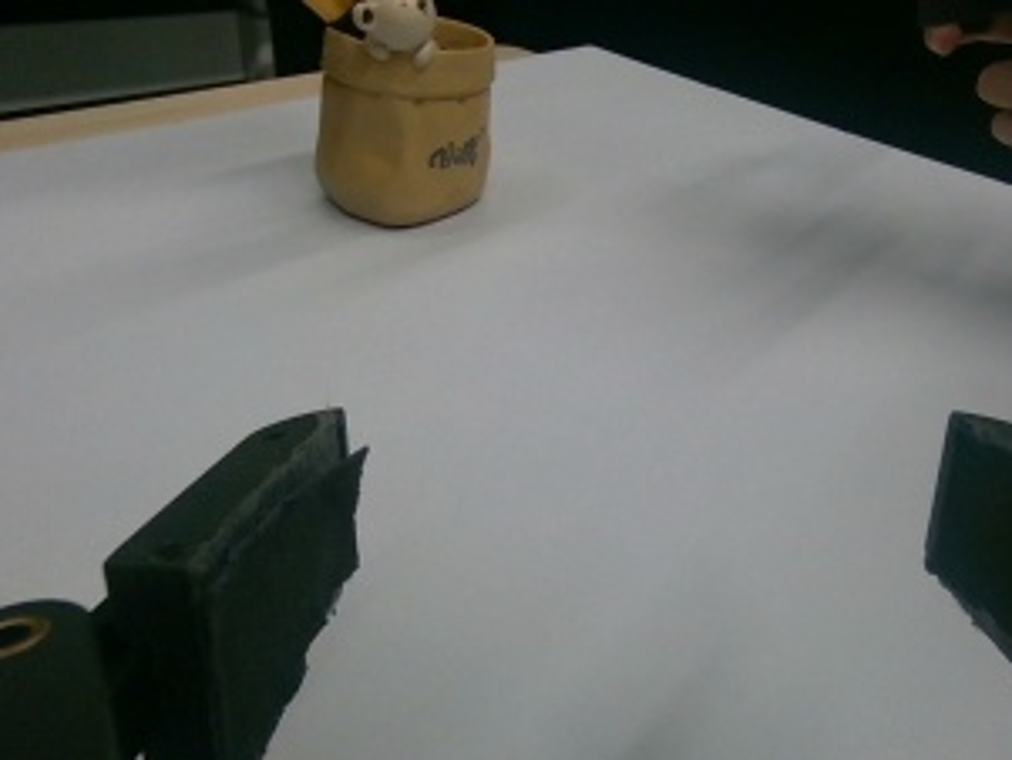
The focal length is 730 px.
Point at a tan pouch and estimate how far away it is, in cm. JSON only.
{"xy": [401, 142], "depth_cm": 31.7}
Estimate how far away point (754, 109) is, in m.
0.58
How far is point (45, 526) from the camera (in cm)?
18.8
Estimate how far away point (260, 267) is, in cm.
30.0
